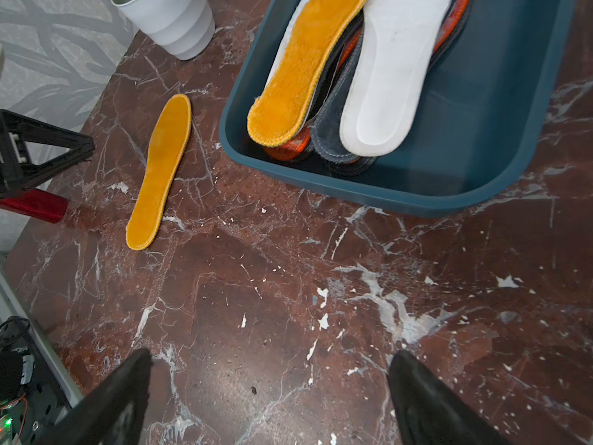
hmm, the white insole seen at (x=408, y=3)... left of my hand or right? right
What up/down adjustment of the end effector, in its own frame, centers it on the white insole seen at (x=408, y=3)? up: 5.4 in
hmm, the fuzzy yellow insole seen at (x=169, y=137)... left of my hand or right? left
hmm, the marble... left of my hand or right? right
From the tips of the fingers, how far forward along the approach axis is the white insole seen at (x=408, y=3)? about 9.6 in
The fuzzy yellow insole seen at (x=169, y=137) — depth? about 16.3 in
